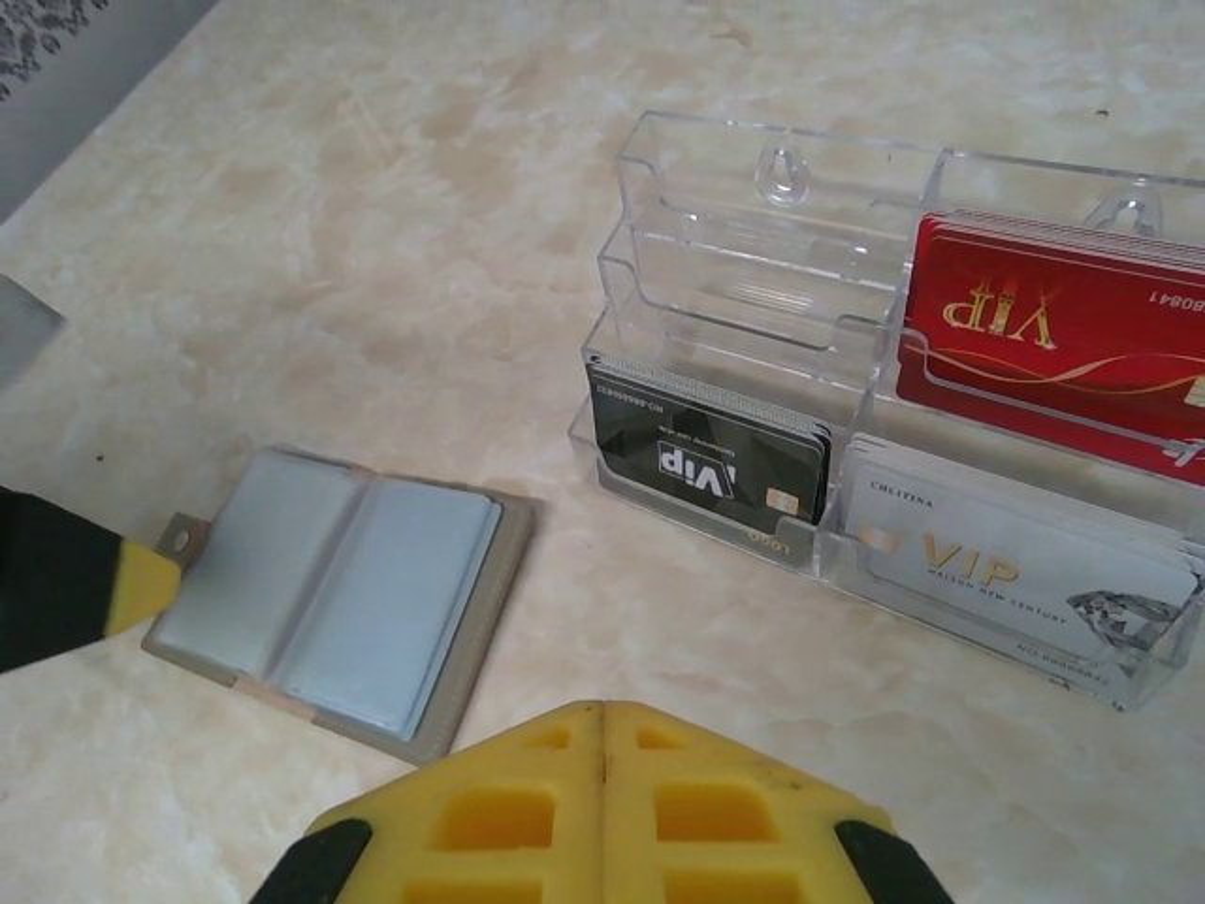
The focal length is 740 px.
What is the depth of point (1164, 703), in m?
0.211
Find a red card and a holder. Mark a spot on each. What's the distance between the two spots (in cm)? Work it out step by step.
Red card: at (1055, 341), depth ≈ 19.3 cm
Holder: at (347, 599), depth ≈ 29.5 cm
Gap in the image plane ≈ 23.7 cm
Depth gap = 29.5 − 19.3 = 10.2 cm
Straight-line distance = √(gap in the image plane² + depth gap²) = √(23.7² + 10.2²) = 25.8 cm
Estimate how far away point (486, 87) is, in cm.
46.6
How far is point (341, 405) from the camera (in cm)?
36.2
